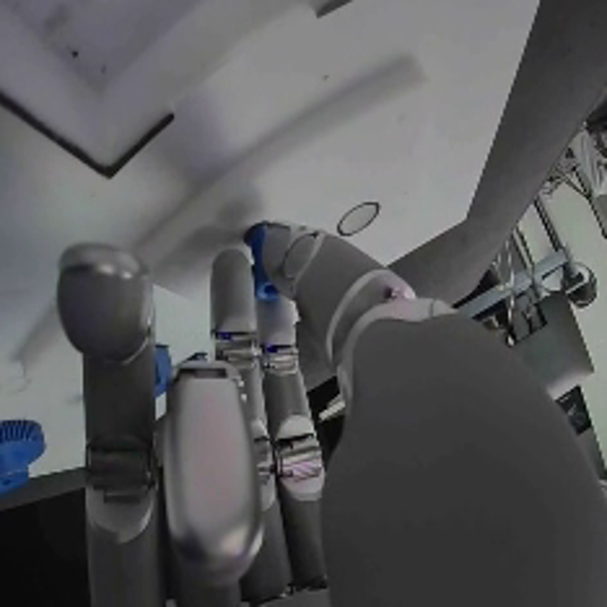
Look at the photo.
| measured depth of point (115, 97) | 0.06 metres |
| distance from camera to point (421, 250) | 0.27 metres |
| point (452, 180)/point (325, 105) closer to camera | point (325, 105) |
| point (325, 105) distance from point (115, 97) | 0.07 metres |
| distance from camera to point (548, 45) | 0.12 metres |
